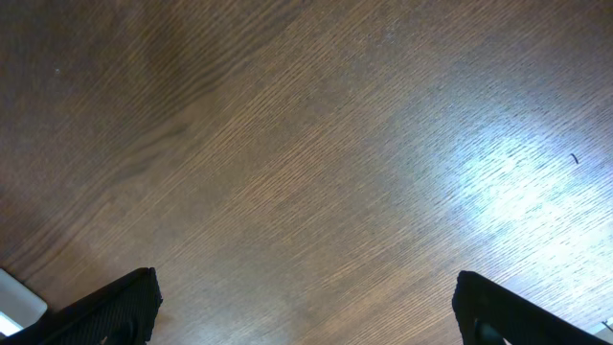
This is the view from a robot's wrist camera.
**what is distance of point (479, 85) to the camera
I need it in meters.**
0.230 meters

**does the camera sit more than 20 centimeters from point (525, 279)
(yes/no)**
yes

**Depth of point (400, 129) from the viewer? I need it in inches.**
9.6 inches

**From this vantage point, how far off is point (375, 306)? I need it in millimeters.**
295 millimeters

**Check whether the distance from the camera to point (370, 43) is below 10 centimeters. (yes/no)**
no

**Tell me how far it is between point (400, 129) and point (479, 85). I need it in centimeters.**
6.4 centimeters

